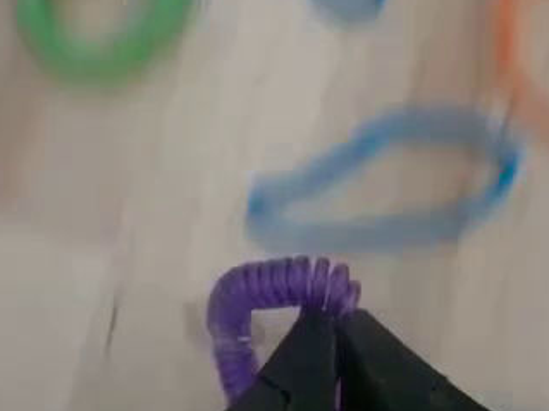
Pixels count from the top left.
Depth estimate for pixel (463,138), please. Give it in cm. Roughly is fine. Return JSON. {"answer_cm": 16}
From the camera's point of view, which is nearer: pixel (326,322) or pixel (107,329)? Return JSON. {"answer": "pixel (326,322)"}
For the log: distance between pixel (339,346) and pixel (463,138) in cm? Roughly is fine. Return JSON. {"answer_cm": 10}
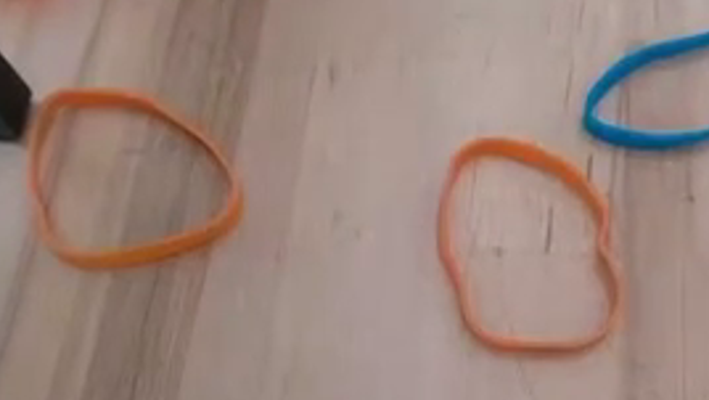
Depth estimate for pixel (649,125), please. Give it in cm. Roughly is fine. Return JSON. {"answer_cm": 24}
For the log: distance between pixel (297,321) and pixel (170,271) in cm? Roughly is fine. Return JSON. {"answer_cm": 4}
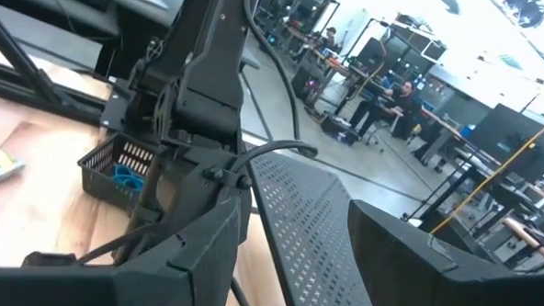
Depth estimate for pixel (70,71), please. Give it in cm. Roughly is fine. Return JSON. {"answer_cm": 63}
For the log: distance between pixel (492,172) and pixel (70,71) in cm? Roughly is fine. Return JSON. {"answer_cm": 287}
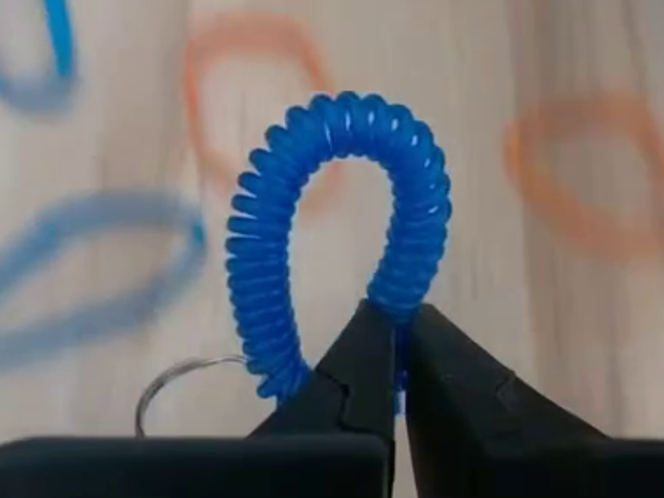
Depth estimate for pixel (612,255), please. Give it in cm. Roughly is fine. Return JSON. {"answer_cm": 18}
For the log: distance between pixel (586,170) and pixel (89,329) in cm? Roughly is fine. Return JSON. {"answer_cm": 16}
